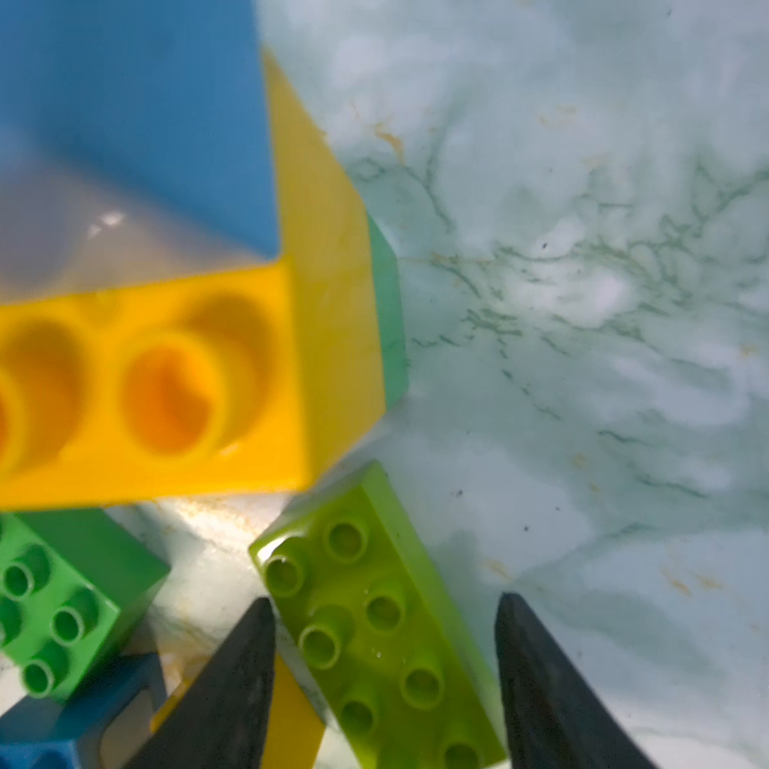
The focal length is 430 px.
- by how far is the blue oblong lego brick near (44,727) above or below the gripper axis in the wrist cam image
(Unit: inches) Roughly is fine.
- 1 in down.
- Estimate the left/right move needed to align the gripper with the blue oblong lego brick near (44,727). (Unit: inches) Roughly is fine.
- Looks like 3 in left.
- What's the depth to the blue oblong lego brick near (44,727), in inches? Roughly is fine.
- About 4 in from the camera.
